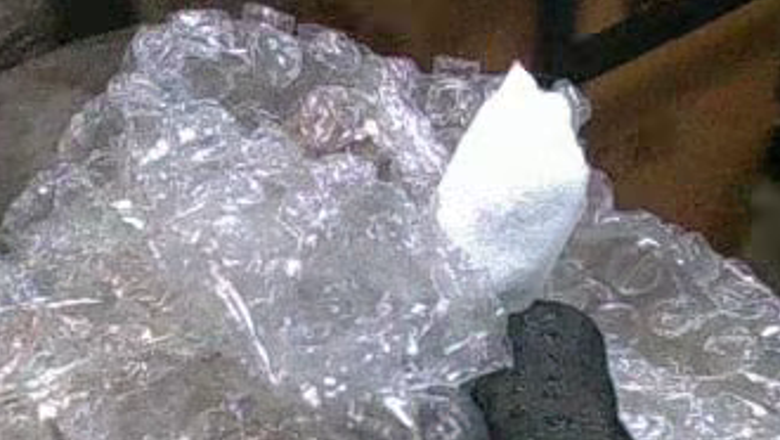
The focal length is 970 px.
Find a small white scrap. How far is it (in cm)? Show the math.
Position in the image: (511, 190)
Endpoints: (454, 156), (578, 220)
Size in pixels = sqrt((578 - 454)**2 + (220 - 156)**2) = 140 px
Real size ~ 1.3 cm
Depth = focal length * real size / size in pixels = 970 * 1.3 / 140 = 9.0 cm
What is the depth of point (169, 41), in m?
0.10
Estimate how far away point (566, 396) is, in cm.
7.6
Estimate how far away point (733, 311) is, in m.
0.11
